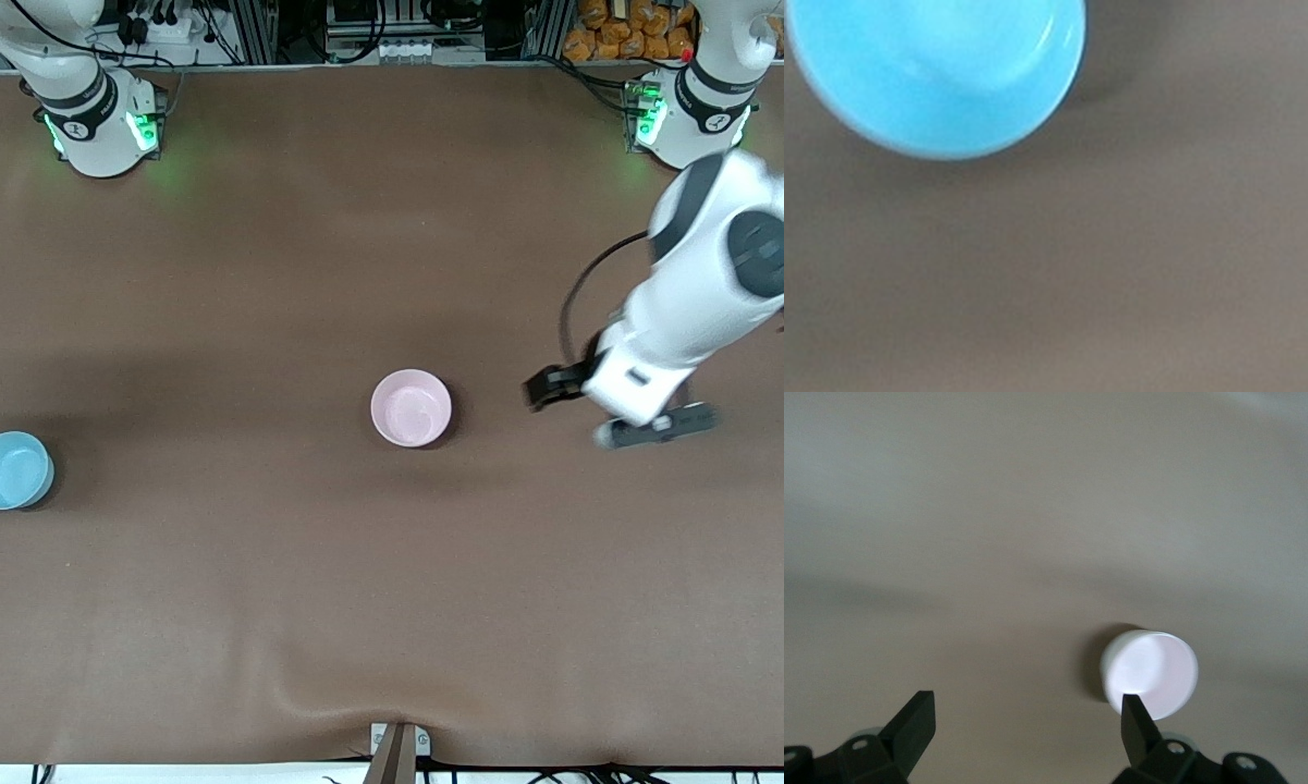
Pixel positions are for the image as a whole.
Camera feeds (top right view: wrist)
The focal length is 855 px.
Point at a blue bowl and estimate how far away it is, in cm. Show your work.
Pixel: (934, 9)
Edges: (784, 13), (1084, 13)
Span in the image = 1084 − 784 = 300 px
Real span ≈ 12.1 cm
Depth = focal length × real span / span in the image = 855 × 12.1 / 300 = 34.5 cm
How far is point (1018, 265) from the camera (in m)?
0.438
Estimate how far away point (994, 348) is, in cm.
45.8
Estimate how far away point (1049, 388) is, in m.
0.468
